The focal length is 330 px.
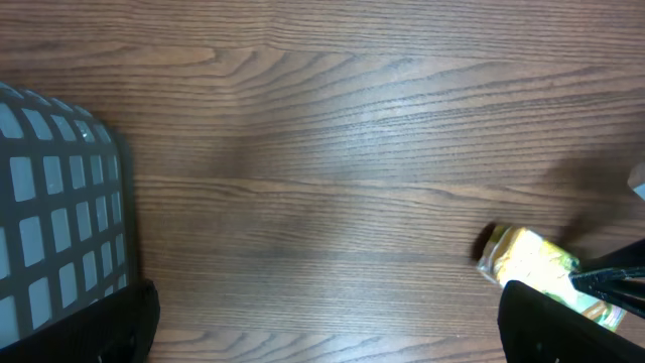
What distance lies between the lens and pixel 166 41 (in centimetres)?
30.3

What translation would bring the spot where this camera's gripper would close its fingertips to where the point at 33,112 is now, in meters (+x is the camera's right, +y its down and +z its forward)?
(-0.173, -0.076, 0.099)

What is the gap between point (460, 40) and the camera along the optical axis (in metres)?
0.31

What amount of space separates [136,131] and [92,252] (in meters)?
0.13

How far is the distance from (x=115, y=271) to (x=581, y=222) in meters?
0.44

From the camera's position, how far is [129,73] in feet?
1.00

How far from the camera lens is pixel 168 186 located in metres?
0.32

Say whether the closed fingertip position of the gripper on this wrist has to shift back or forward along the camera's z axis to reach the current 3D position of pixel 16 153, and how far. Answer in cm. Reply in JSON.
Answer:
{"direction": "forward", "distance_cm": 7.8}

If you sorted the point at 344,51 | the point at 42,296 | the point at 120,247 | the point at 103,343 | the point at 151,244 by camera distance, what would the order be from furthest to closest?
the point at 151,244, the point at 344,51, the point at 120,247, the point at 42,296, the point at 103,343

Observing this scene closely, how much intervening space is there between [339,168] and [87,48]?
0.26m

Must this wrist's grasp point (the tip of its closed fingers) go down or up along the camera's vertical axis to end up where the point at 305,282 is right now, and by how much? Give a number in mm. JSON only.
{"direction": "down", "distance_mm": 68}

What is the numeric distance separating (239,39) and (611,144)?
1.235 ft

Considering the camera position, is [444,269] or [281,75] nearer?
[281,75]

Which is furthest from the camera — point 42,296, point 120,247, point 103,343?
point 120,247

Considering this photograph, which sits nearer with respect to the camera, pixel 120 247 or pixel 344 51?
pixel 120 247

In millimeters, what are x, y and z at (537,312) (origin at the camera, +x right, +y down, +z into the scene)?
(50, 30, 75)

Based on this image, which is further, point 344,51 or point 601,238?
point 601,238

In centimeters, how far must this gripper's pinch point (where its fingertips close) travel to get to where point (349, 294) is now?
25.6

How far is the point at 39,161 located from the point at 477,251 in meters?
0.36

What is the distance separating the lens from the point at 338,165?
31.9cm

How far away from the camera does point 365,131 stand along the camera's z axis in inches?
12.43

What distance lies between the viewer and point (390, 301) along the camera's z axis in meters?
0.34

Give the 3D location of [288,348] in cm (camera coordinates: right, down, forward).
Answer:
(-3.7, 17.4, 34.3)

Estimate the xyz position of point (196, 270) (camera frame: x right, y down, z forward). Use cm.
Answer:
(-13.0, 8.9, 33.1)

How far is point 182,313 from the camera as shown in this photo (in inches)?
13.23

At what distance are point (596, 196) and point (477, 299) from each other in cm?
15.9

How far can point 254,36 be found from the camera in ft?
1.00
